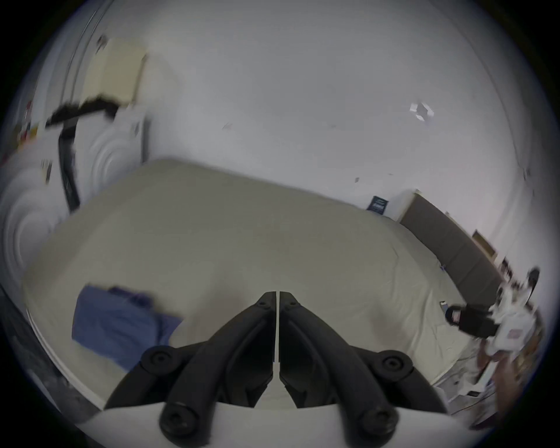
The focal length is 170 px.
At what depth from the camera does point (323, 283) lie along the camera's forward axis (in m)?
0.454

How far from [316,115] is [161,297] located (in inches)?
43.78

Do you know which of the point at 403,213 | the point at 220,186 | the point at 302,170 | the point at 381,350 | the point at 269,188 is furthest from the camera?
the point at 403,213

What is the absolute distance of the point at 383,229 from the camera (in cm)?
96.2

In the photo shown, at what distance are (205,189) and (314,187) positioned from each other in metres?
0.732

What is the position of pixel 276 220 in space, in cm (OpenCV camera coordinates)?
(-1.4, -1.7, 66.1)

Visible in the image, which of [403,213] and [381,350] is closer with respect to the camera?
[381,350]

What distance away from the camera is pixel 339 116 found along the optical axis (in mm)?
852

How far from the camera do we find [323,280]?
46.4 centimetres

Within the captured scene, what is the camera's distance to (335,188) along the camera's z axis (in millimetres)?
1132

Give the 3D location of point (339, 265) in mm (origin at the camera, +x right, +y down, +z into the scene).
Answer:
(206, 143, 541)

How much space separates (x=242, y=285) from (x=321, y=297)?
0.212 m

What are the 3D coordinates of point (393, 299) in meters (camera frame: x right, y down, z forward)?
(0.405, 0.269, 0.466)

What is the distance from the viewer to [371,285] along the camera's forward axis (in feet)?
1.634

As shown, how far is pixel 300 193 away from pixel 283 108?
54.0 cm

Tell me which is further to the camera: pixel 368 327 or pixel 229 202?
pixel 229 202

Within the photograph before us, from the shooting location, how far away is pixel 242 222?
1.895 feet

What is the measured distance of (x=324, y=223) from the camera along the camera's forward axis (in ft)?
2.514

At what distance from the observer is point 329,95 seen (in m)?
0.778

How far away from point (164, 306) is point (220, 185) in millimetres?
629

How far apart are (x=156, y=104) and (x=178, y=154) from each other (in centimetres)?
43.1

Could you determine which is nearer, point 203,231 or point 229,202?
point 203,231

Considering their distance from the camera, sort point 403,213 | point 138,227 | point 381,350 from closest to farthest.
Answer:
point 381,350
point 138,227
point 403,213
